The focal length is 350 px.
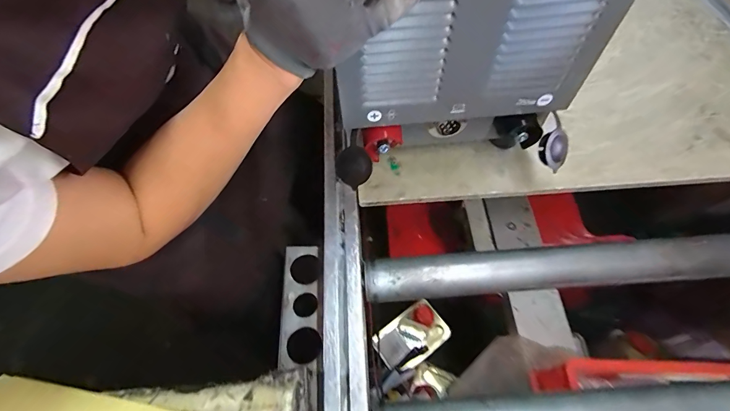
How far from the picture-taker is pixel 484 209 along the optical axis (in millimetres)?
663

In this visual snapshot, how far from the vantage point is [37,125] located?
0.170m

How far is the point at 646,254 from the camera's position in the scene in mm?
387

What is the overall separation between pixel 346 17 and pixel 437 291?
0.932ft

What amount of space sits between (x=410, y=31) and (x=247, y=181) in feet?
1.154

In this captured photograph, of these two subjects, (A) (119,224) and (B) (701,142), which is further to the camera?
(B) (701,142)

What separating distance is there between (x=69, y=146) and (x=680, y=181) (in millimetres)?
595

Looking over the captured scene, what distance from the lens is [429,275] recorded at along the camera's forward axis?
0.384 m

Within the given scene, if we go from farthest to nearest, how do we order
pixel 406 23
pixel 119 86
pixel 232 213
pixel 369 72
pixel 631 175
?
pixel 232 213
pixel 631 175
pixel 369 72
pixel 406 23
pixel 119 86

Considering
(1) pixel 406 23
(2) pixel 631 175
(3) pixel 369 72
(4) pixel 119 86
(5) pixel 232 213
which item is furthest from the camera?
(5) pixel 232 213

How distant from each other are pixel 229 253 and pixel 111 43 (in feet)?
1.088

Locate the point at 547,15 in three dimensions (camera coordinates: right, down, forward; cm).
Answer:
(14.1, -14.7, 26.8)

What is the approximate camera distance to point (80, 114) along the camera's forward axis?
19.3 centimetres

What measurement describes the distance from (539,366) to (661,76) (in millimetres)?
462

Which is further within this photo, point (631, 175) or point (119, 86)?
point (631, 175)

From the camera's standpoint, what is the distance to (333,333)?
13.59 inches

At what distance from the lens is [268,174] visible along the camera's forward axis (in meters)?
0.548

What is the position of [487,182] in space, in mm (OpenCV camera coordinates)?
(151, -28, 426)

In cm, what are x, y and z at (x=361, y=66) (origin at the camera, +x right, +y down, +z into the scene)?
(-0.3, -11.7, 29.1)

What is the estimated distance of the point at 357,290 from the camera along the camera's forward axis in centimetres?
36.9

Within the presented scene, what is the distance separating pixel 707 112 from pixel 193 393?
27.38 inches

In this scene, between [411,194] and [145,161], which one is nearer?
[145,161]

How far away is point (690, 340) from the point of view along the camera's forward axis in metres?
0.811
